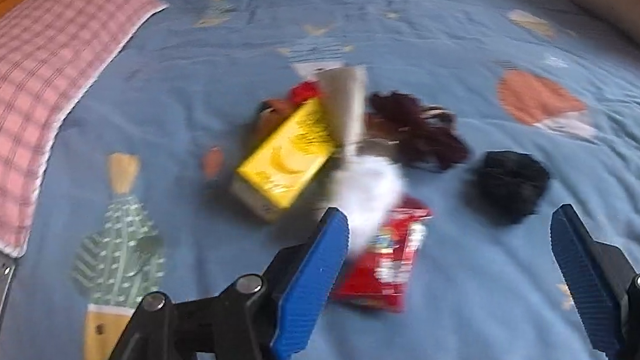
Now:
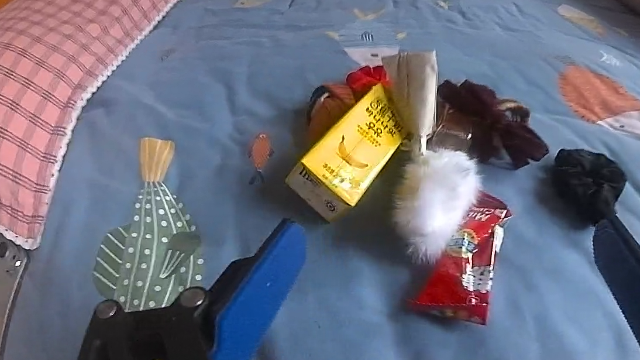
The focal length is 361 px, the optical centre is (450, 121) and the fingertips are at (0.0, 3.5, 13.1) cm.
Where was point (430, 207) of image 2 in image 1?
[347, 208]
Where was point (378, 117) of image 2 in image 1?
[312, 128]
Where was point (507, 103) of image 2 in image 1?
[432, 110]
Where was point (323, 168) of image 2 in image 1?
[256, 175]
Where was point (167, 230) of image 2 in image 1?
[134, 235]
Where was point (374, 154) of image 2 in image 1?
[306, 161]
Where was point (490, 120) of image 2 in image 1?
[411, 127]
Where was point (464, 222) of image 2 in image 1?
[384, 222]
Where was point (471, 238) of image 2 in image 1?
[389, 235]
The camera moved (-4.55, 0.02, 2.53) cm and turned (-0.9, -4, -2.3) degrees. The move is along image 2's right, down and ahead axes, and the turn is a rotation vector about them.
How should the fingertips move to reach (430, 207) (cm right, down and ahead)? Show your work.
Match in image 1: (347, 208)
Lens distortion: too large to triangulate
Depth ≈ 22.2 cm
Right of the camera = (x - centre x) × depth / focal length = (430 - 450) × 22.2 / 361 = -1.2 cm
Down from the camera = (y - centre y) × depth / focal length = (207 - 121) × 22.2 / 361 = 5.3 cm
From the fingertips = (right, down, depth) - fingertips = (-1.2, 5.3, 22.2) - (0.0, 3.5, 13.1) = (-1.2, 1.8, 9.1) cm
Between the fingers? no
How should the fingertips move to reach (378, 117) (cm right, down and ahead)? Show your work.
Match in image 1: (312, 128)
Lens distortion: too large to triangulate
Depth ≈ 29.2 cm
Right of the camera = (x - centre x) × depth / focal length = (378 - 450) × 29.2 / 361 = -5.8 cm
Down from the camera = (y - centre y) × depth / focal length = (117 - 121) × 29.2 / 361 = -0.3 cm
From the fingertips = (right, down, depth) - fingertips = (-5.8, -0.3, 29.2) - (0.0, 3.5, 13.1) = (-5.8, -3.8, 16.1) cm
Between the fingers? no
